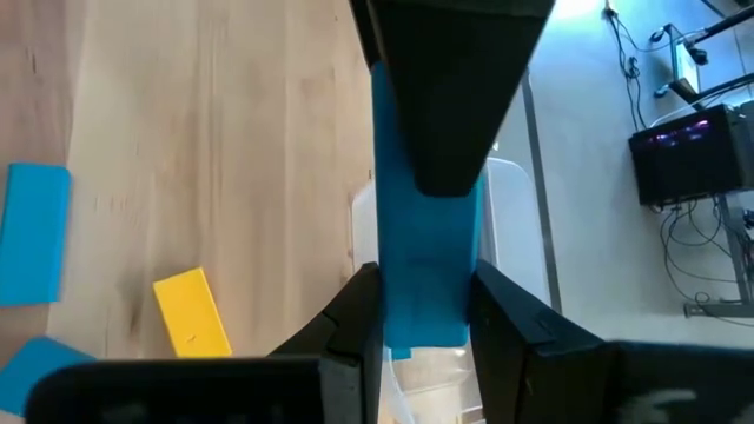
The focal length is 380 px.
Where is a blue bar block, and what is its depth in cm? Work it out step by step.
Location: (38, 193)
Edge pixels: (25, 304), (39, 165)
Span in pixels = sqrt((39 - 25)^2 + (304 - 165)^2) = 140 px
Actual span ≈ 7.5 cm
Depth = focal length * actual span / span in pixels = 380 * 7.5 / 140 = 20.4 cm
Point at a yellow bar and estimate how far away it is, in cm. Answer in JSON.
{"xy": [182, 292], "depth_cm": 23.5}
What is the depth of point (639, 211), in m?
2.364
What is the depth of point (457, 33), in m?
0.061
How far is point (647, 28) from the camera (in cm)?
292.1
